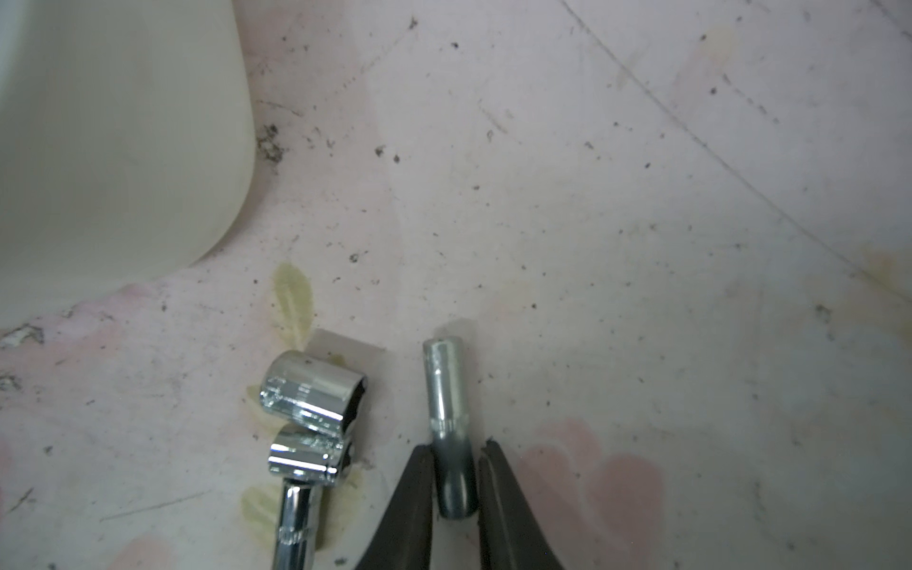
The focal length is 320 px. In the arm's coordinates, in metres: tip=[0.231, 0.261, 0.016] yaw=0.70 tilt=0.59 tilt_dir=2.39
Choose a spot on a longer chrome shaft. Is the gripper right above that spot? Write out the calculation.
Longer chrome shaft: at (296, 527)
Where the gripper would land: (453, 461)
Gap right in the picture ≈ -0.045 m
Gap up in the picture ≈ -0.018 m
Picture right, in the arm's axes = (cos(yaw), sin(yaw)) = (cos(0.70), sin(0.70)) = (0.765, 0.644)
Picture up, in the arm's axes = (-sin(yaw), cos(yaw)) = (-0.644, 0.765)
Move = gap right × picture right + gap up × picture up = -0.045 × (0.765, 0.644) + (-0.018) × (-0.644, 0.765) = (-0.023, -0.043) m
Target = tip + move = (0.231, 0.261) + (-0.023, -0.043) = (0.208, 0.218) m
Length of the move = √((-0.023)² + (-0.043)²) = 0.049 m
Lined up (within 0.02 m)? 0.049 ≥ 0.02, so no
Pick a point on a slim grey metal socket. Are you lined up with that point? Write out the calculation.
Slim grey metal socket: at (447, 390)
Where the gripper would land: (453, 461)
Gap right in the picture ≈ -0.002 m
Gap up in the picture ≈ 0.020 m
Picture right, in the arm's axes = (cos(yaw), sin(yaw)) = (cos(0.70), sin(0.70)) = (0.765, 0.644)
Picture up, in the arm's axes = (-sin(yaw), cos(yaw)) = (-0.644, 0.765)
Move = gap right × picture right + gap up × picture up = -0.002 × (0.765, 0.644) + 0.020 × (-0.644, 0.765) = (-0.014, 0.014) m
Target = tip + move = (0.231, 0.261) + (-0.014, 0.014) = (0.217, 0.275) m
Length of the move = √((-0.014)² + 0.014²) = 0.01980 m
Lined up (within 0.02 m)? 0.01980 < 0.02, so yes
